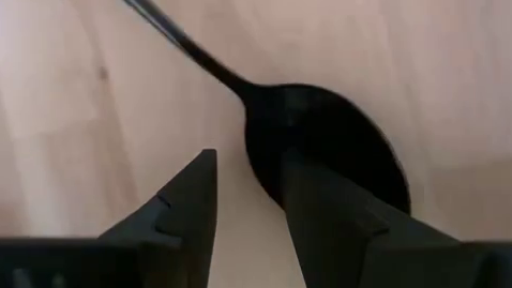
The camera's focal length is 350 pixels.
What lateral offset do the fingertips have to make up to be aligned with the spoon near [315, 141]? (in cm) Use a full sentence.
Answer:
The TCP must translate sideways to align with the spoon near [315, 141], by 1.6 centimeters to the right.
